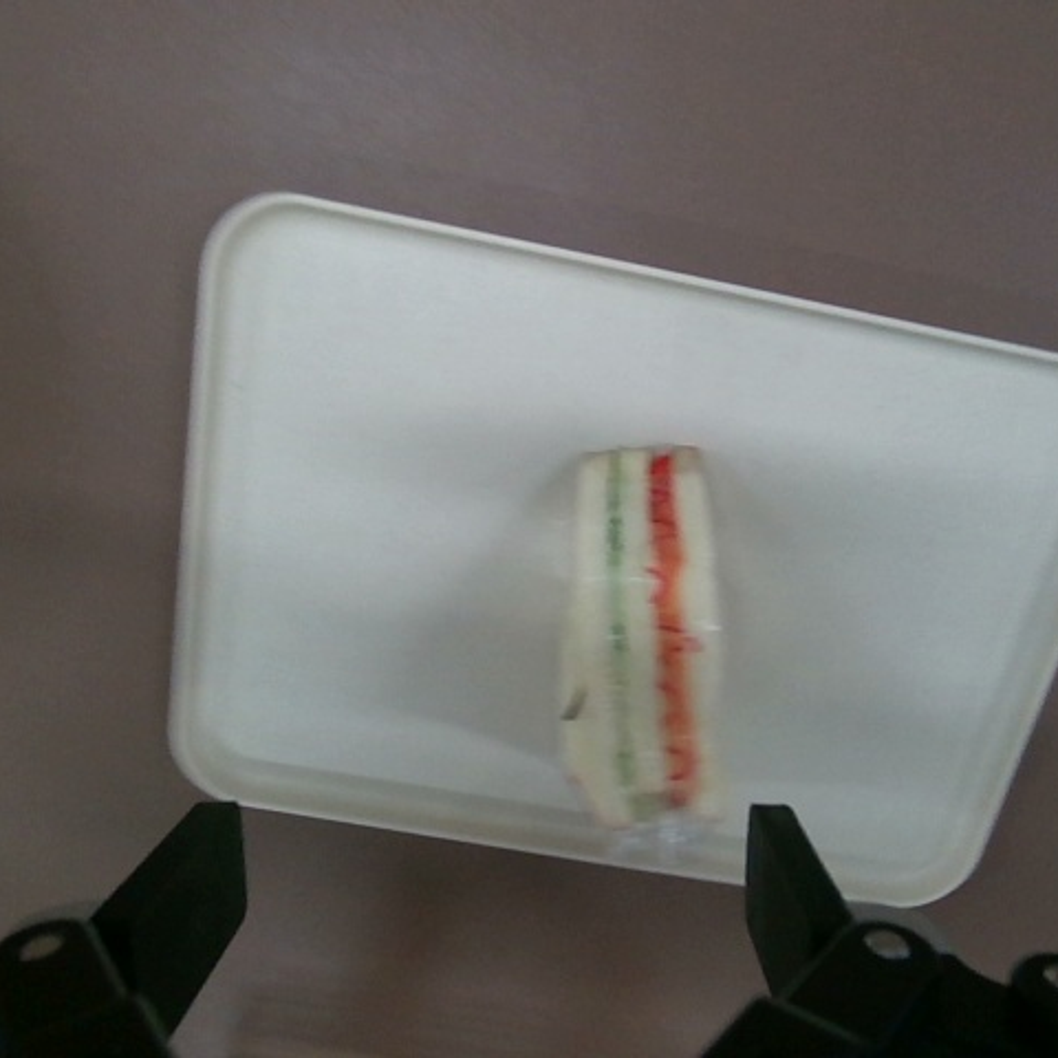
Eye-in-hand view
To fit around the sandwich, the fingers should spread 6 centimetres.
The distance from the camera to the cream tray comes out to 35 centimetres.
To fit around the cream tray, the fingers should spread 27 centimetres.
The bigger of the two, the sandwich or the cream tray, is the cream tray.
